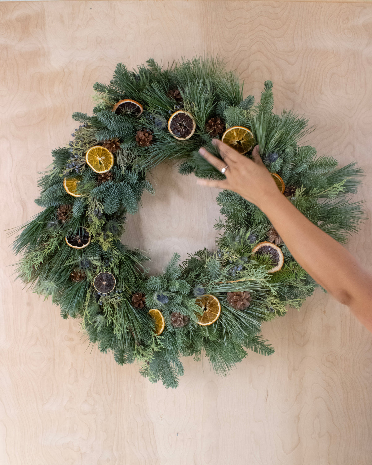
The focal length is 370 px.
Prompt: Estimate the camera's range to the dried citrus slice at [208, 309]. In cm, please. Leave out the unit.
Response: 71.4

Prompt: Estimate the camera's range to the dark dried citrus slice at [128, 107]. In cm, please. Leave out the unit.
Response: 71.3

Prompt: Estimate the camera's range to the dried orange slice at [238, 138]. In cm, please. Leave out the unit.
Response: 68.4

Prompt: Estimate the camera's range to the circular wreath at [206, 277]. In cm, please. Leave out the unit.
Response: 72.9

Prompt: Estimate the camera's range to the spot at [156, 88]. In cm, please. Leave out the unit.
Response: 69.6

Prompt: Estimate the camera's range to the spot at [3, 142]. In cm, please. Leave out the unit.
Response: 81.3

